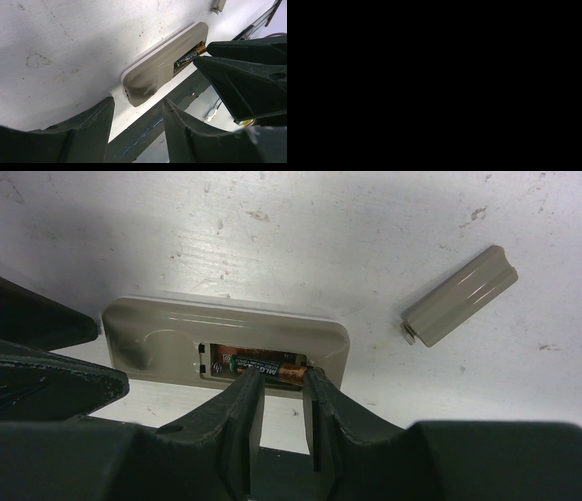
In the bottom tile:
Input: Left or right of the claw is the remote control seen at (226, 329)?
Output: Left
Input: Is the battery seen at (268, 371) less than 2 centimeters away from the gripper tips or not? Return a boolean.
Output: True
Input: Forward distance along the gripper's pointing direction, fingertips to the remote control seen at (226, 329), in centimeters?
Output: 1.6 centimeters
